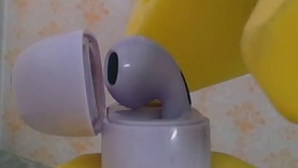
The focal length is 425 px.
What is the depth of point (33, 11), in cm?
76.1
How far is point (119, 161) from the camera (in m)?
0.070
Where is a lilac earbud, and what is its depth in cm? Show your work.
Pixel: (139, 76)
Opposite edges: (141, 106), (159, 45)
Size in the image = √((159 − 141)² + (106 − 45)²) = 64 px
Actual size ≈ 1.2 cm
Distance = focal length × actual size / size in the image = 425 × 1.2 / 64 = 8.0 cm
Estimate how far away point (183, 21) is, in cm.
11.9
